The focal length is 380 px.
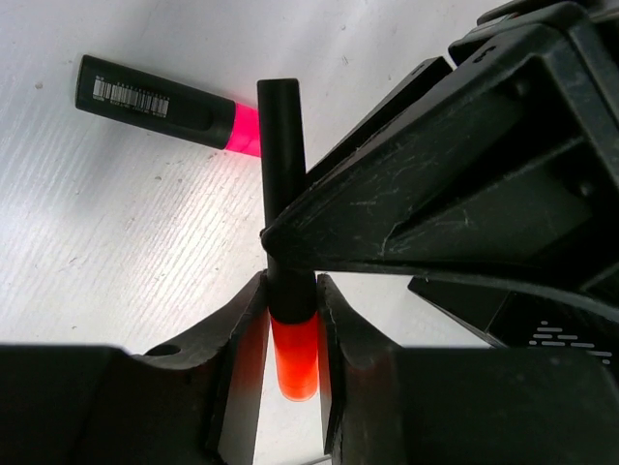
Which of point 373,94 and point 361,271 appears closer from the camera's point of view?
point 361,271

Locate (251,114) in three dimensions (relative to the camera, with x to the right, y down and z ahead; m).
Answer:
(-0.033, -0.069, 0.213)

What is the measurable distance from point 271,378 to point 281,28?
0.850ft

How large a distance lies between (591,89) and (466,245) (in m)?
0.04

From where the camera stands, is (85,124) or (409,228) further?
(85,124)

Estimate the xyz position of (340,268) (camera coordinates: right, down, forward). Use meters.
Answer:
(0.009, 0.009, 0.107)

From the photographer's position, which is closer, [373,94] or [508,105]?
[508,105]

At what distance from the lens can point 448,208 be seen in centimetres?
9.4

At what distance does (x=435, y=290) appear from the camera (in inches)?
14.60

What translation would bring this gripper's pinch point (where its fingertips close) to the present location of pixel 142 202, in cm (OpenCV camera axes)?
(-8.5, -3.6, 5.8)

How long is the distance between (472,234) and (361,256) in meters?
0.03

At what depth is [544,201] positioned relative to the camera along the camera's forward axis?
91mm

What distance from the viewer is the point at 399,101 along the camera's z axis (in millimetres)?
125

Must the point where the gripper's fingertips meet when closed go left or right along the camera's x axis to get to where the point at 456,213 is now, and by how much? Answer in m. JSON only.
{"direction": "right", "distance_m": 0.043}

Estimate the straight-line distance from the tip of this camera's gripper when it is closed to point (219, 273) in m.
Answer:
0.12

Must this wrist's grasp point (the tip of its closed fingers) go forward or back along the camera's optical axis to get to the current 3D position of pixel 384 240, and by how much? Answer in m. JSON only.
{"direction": "back", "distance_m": 0.048}

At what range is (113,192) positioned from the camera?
0.20 m

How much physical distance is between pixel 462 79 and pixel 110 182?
17.7 cm

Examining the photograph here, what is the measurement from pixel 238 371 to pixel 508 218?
7.4 cm

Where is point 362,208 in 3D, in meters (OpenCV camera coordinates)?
(0.013, -0.008, 0.098)

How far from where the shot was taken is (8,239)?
0.579ft

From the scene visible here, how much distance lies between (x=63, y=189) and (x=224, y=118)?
8.7 cm

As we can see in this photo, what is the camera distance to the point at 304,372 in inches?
5.24

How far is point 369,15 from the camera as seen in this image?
251 millimetres

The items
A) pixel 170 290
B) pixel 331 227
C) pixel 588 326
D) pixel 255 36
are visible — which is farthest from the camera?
pixel 588 326

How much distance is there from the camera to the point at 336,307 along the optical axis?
4.13 inches

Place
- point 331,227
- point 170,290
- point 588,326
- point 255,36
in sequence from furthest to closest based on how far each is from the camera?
point 588,326
point 170,290
point 255,36
point 331,227
